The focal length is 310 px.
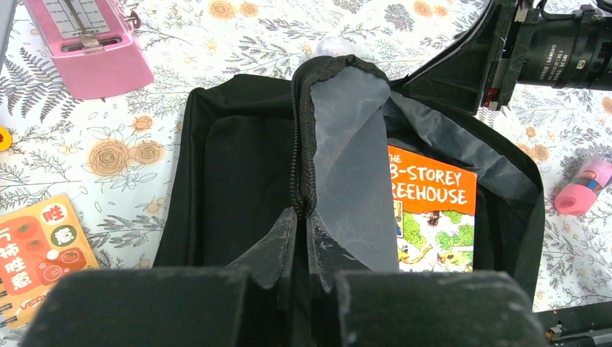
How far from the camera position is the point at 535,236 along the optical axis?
0.343 metres

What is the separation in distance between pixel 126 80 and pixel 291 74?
21.1cm

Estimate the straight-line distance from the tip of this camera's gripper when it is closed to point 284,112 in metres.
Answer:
0.212

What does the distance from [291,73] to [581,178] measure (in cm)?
48.6

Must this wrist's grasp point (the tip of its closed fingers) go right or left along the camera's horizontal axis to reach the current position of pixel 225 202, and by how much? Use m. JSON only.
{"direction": "left", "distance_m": 0.080}

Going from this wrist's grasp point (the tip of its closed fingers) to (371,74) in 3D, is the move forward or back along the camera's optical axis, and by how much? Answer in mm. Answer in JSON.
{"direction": "forward", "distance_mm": 95}

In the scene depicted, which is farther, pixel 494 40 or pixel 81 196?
pixel 81 196

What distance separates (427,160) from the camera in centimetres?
35.1

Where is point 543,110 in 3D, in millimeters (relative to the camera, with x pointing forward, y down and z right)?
(560, -121, 430)

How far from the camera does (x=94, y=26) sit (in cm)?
30.8

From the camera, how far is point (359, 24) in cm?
51.1

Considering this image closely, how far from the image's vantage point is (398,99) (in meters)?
0.363

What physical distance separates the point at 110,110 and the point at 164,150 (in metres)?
0.082

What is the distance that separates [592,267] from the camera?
0.479 m

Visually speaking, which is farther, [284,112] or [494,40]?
[284,112]

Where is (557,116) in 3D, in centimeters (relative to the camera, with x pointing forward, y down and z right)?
(56.5, -11.2, 46.1)

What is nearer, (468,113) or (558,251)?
(468,113)

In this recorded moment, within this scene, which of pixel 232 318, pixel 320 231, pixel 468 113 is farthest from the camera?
pixel 468 113

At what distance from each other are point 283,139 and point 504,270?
0.952 feet

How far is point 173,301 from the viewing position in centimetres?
3.2

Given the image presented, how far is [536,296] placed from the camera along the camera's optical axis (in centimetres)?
43.8

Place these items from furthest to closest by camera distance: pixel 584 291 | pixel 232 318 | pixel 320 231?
pixel 584 291
pixel 320 231
pixel 232 318

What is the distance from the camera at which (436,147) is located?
0.382 metres

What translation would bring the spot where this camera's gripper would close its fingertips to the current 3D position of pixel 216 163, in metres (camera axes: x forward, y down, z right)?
(0.170, -0.033, -0.092)

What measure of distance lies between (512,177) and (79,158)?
494mm

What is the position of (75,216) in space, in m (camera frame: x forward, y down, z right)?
(0.321, 0.042, -0.243)

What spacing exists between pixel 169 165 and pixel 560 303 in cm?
57.0
